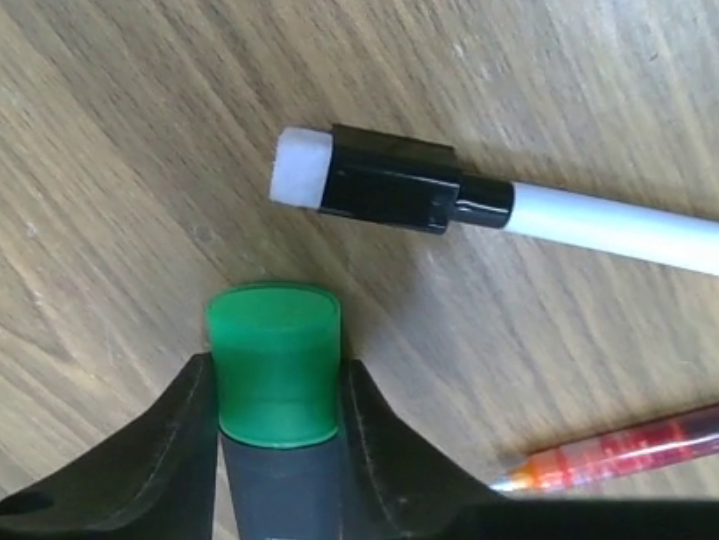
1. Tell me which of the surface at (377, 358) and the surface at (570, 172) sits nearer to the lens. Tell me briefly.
the surface at (570, 172)
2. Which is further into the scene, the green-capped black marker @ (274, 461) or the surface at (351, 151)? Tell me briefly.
That would be the green-capped black marker @ (274, 461).
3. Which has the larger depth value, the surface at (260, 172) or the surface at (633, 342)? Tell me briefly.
I'd go with the surface at (633, 342).
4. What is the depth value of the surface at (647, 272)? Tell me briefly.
The surface at (647, 272) sits about 14 cm away.
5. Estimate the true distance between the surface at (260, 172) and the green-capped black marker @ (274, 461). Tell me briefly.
About 6 cm apart.
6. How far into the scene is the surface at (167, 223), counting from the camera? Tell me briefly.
Somewhere near 13 cm.
